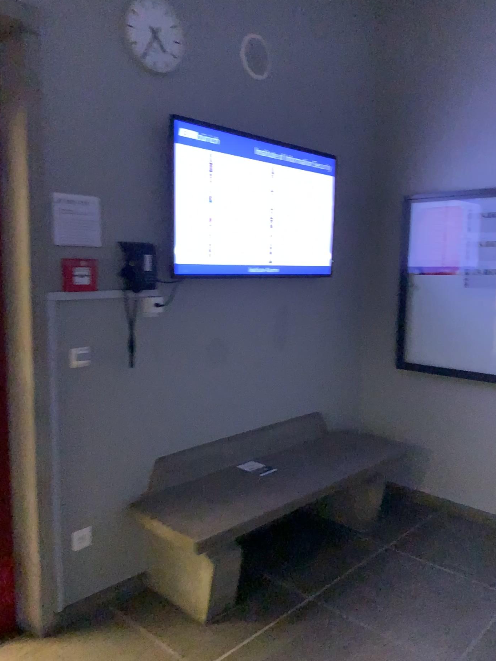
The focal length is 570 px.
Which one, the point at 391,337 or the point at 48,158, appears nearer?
the point at 48,158

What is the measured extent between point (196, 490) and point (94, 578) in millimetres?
587

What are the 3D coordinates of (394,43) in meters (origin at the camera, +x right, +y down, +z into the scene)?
(0.94, -1.85, 3.64)

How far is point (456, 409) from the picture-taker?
3527 mm

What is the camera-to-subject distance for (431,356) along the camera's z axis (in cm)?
363

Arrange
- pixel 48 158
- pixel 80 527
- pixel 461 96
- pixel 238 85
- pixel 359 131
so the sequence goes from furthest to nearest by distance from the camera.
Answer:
1. pixel 359 131
2. pixel 461 96
3. pixel 238 85
4. pixel 80 527
5. pixel 48 158

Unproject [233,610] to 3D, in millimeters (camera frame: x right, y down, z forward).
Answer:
(-64, 1252, 2564)

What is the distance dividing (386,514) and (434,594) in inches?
33.4

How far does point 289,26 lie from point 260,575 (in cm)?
294

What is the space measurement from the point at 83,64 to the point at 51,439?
152 cm

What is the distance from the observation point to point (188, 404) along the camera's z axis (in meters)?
2.89

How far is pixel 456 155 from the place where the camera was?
11.2 feet

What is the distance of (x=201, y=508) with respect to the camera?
2506 mm

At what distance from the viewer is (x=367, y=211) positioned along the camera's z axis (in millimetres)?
3850

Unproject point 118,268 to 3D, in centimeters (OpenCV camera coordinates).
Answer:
(-56, -27, 248)

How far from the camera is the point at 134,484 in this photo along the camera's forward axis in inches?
106

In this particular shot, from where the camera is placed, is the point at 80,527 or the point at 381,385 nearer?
the point at 80,527

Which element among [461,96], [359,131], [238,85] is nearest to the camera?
[238,85]

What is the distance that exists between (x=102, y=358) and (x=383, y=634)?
65.6 inches

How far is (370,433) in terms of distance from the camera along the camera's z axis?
389 centimetres

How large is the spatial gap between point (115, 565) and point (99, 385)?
2.82 feet

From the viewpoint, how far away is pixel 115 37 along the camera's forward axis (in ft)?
7.82
